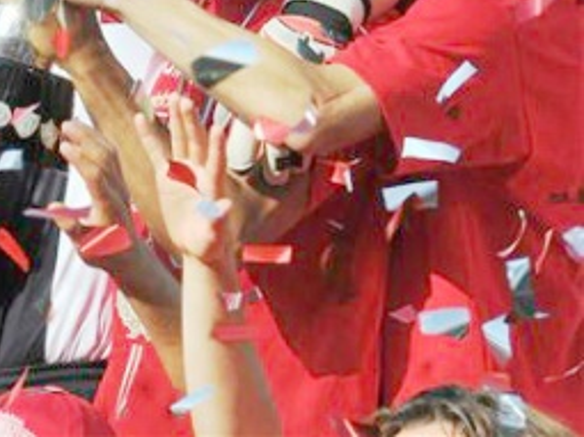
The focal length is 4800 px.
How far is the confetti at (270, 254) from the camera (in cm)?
680.3
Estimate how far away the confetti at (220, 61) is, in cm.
649.3
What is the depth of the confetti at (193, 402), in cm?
619.8
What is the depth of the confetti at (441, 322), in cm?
675.2
